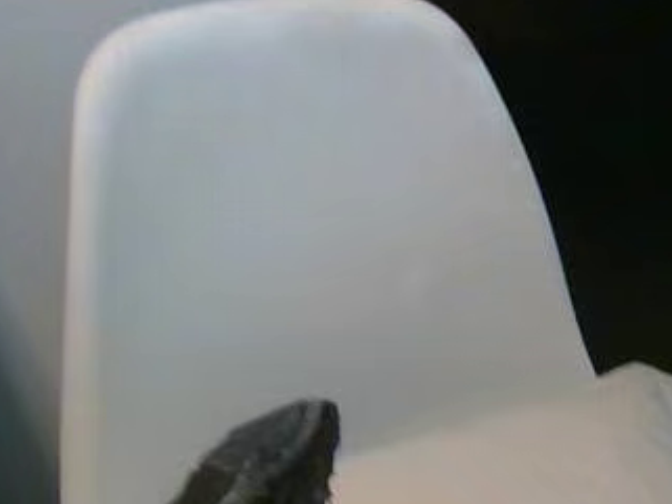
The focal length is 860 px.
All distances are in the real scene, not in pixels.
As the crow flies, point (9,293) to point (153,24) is 11.4 inches.
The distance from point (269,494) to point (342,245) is 18.7 inches.
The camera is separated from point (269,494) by 3.5 inches.
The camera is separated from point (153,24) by 20.1 inches.
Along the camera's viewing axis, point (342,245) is 22.2 inches out.
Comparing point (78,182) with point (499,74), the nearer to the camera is point (78,182).
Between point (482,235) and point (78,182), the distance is 10.4 inches.
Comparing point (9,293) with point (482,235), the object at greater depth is point (9,293).
